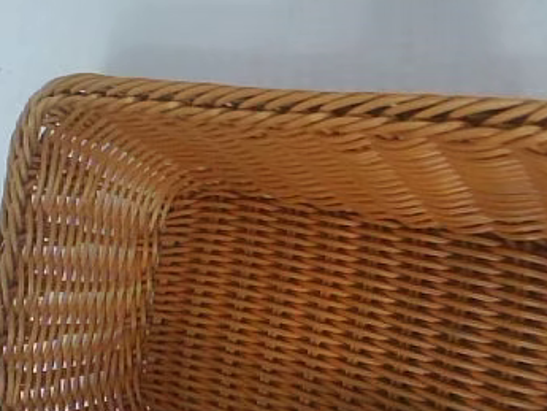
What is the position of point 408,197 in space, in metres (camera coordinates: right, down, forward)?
(0.051, -0.003, 0.308)

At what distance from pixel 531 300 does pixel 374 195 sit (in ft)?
0.231

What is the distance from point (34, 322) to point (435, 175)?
191 mm

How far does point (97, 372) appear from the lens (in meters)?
0.385

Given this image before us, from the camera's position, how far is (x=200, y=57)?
1.387 ft

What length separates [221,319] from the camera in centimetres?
37.6

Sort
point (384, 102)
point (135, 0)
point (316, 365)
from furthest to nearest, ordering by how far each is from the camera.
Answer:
point (135, 0) → point (316, 365) → point (384, 102)

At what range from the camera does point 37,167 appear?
357mm

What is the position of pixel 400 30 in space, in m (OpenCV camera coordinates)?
(0.055, -0.076, 0.360)

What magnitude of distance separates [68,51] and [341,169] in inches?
9.38

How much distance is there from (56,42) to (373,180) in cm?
26.6

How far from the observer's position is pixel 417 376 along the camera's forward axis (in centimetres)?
32.0

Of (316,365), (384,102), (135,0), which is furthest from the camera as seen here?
(135,0)

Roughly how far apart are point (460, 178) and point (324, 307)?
0.096 metres

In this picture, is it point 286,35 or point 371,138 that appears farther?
point 286,35

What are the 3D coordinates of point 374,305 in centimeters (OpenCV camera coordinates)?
(4.2, 4.2, 33.6)

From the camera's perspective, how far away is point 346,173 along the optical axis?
1.017 ft

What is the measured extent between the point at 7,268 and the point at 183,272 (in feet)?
0.270

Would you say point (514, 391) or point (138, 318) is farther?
point (138, 318)

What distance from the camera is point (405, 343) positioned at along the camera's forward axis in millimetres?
326

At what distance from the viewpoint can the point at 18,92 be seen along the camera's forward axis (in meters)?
0.502

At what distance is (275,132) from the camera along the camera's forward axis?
0.969ft
